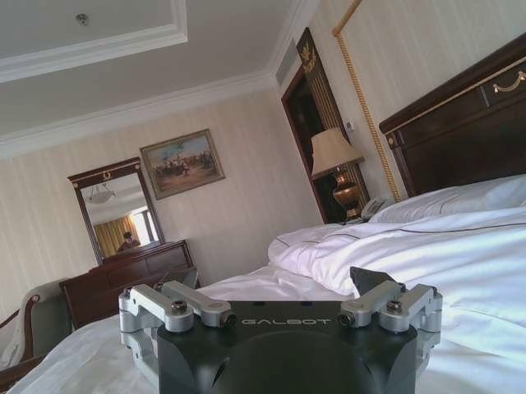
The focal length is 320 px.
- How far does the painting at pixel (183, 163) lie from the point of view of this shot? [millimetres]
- 3551 mm.
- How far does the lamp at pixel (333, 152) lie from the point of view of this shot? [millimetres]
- 2430 mm.
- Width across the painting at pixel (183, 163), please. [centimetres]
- 76.6 cm.
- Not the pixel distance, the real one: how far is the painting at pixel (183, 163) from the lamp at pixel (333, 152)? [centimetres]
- 178.6 cm.
